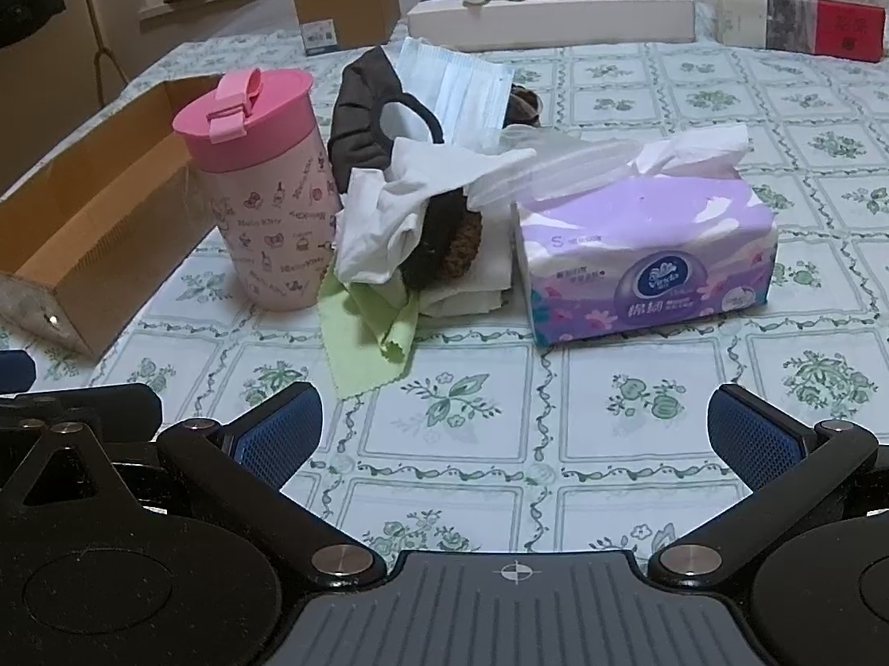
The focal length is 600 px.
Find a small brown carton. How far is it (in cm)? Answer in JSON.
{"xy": [50, 239], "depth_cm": 46.6}
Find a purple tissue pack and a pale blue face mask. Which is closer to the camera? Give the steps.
Purple tissue pack: at (629, 253), depth ~ 29.1 cm
Pale blue face mask: at (466, 89), depth ~ 46.3 cm
Depths: 29.1 < 46.3
Answer: purple tissue pack
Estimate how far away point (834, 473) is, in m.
0.072
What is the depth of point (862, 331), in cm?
30.2
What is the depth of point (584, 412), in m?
0.288
